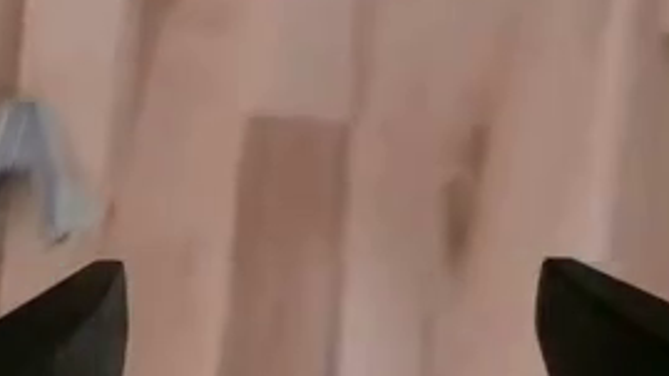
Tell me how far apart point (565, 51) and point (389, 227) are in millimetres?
88

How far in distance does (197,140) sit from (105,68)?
0.148 feet

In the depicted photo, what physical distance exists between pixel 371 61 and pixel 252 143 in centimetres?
5.3

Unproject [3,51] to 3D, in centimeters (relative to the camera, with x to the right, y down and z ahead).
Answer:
(-12.8, -5.3, 30.1)

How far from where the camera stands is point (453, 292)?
0.971ft

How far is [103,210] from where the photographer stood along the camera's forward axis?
0.301 metres

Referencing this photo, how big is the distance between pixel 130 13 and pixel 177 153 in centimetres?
5.6

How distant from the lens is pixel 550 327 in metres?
0.107

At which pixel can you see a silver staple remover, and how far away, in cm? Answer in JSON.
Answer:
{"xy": [18, 135], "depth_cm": 30.0}

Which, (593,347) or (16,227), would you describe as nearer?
(593,347)

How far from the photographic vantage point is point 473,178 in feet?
0.963

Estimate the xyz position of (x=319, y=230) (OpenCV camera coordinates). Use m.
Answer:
(-0.006, 0.015, 0.297)

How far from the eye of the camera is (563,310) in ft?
0.336

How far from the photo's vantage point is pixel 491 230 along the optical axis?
0.965ft

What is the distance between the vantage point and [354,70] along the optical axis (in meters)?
0.294

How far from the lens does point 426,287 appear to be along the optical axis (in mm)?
296

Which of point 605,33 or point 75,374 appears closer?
point 75,374
